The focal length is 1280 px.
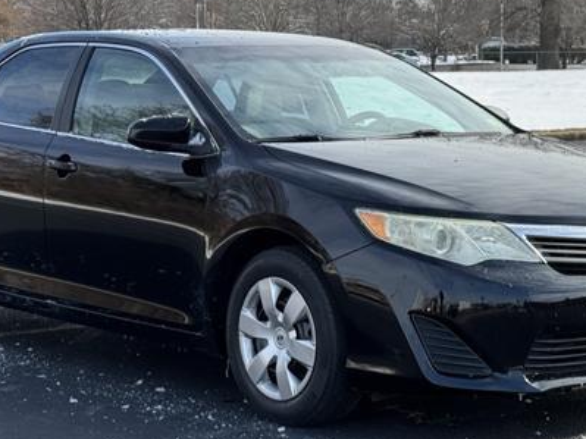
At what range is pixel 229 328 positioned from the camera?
5162 millimetres

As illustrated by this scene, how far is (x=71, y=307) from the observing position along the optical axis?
594 cm

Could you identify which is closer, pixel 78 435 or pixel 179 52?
pixel 78 435

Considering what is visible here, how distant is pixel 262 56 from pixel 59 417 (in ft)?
6.40

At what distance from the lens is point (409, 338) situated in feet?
15.0

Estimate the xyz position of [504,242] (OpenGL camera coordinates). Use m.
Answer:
(0.76, -0.08, -4.59)

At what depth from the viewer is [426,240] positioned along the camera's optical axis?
463cm

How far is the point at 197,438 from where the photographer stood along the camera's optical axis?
4.87 m

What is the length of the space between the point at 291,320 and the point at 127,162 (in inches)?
47.0

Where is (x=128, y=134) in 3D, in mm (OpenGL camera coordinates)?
(-709, 367, -5500)

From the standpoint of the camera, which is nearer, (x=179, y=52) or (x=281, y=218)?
(x=281, y=218)

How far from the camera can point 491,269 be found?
179 inches

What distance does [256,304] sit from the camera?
5052 mm

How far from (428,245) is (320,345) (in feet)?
1.82

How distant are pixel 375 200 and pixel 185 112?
47.4 inches

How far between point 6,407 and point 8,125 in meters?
1.64

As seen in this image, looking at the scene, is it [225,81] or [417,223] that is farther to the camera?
[225,81]

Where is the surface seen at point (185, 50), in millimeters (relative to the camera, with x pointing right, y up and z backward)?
(-492, 775, -5858)

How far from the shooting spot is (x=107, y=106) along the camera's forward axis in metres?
5.95

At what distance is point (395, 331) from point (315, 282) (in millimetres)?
379

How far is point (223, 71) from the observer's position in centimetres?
578
